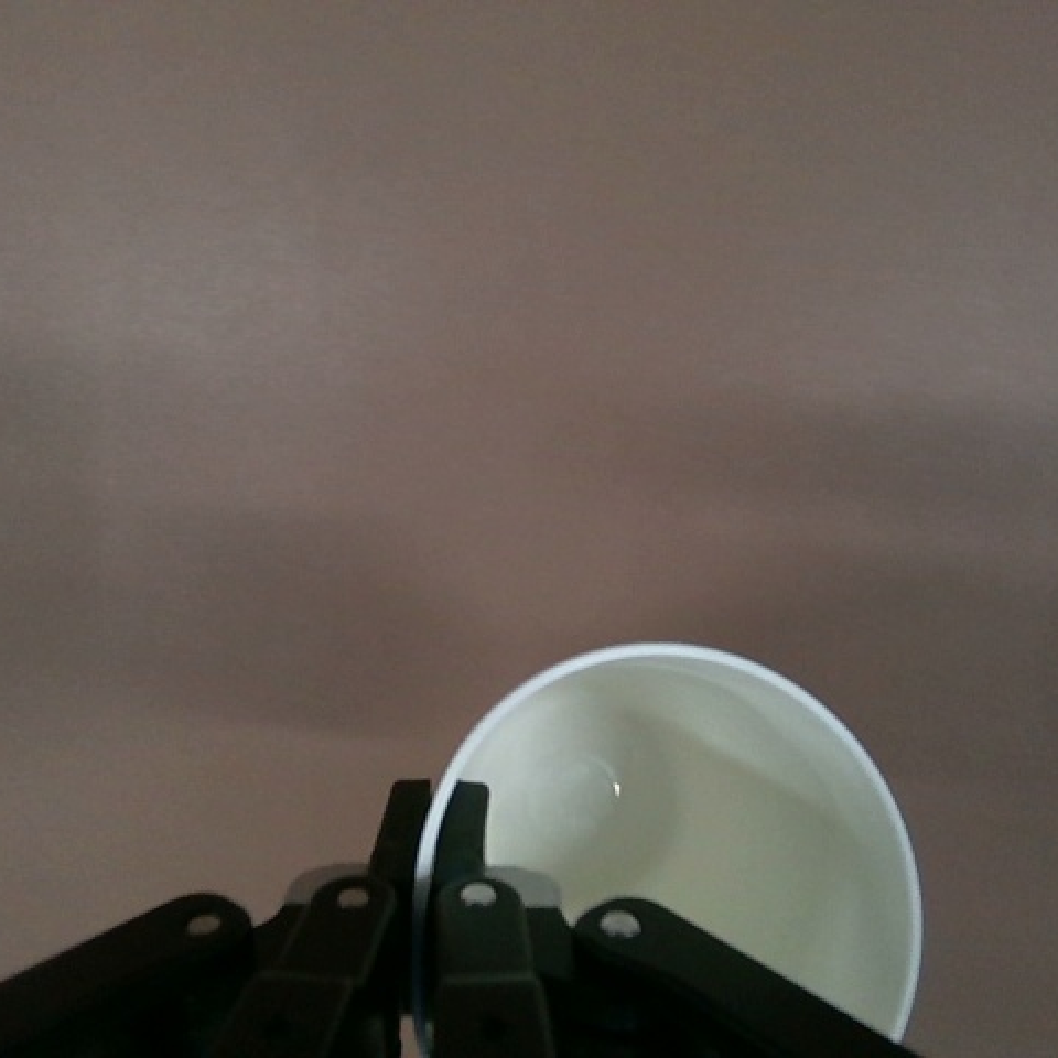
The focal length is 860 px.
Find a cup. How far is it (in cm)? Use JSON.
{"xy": [666, 772], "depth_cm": 19.6}
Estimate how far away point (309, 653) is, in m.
0.321
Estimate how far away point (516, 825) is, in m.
0.201
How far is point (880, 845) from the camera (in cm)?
14.8
